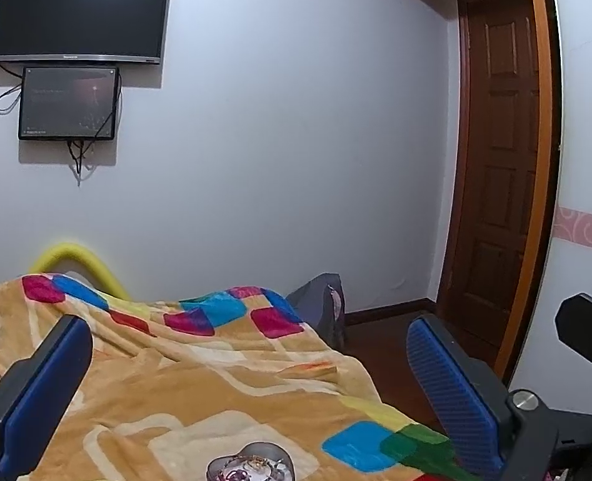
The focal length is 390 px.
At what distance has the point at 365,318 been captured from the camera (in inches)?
87.21

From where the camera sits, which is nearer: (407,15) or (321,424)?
(321,424)

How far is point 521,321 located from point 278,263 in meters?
1.13

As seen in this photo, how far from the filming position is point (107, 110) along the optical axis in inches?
49.75

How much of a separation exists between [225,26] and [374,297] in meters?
1.65

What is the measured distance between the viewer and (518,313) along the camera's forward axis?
1.17 metres

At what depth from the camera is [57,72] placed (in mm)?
1132

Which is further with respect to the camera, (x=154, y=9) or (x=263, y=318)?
(x=154, y=9)

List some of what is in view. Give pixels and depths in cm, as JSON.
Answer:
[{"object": "smaller screen", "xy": [68, 103], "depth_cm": 118.4}, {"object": "purple heart-shaped tin", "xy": [250, 476], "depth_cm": 38.0}, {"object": "wall TV", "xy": [79, 14], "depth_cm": 110.8}, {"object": "wooden door", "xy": [493, 183], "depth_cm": 193.2}, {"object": "patchwork blanket", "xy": [187, 395], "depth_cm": 51.8}]

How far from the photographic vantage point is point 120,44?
1.22 meters

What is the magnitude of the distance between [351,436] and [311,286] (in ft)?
4.24

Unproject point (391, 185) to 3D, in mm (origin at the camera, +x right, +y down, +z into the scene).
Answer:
(534, -295, 2076)

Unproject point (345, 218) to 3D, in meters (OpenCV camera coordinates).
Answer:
(0.255, -0.109, 1.973)

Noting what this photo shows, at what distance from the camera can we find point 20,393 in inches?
2.70

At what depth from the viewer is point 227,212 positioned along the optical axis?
166.8cm

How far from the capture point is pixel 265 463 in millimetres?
406

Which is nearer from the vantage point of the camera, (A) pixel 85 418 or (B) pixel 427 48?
(A) pixel 85 418

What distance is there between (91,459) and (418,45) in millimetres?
2330
